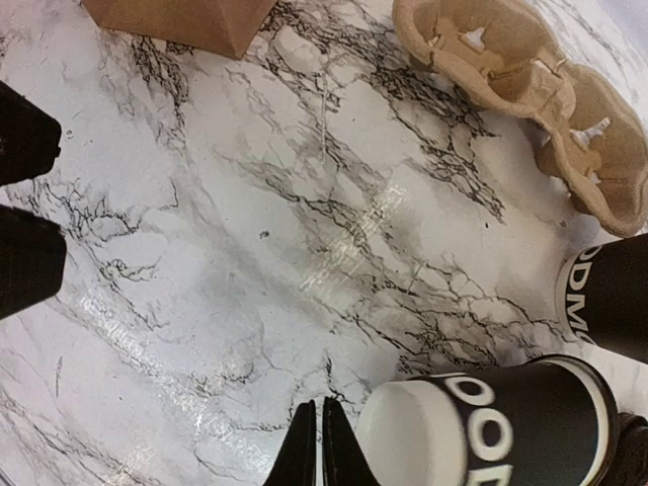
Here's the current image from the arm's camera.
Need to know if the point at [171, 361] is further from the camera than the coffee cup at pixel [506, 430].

Yes.

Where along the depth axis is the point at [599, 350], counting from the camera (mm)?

Roughly 198 millimetres.

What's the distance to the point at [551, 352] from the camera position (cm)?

Maybe 19.3 centimetres.

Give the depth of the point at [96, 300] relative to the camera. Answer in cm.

Somewhere near 17.1 centimetres.

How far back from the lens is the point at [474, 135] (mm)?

That's 199 millimetres.

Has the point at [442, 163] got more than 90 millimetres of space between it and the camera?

Yes.

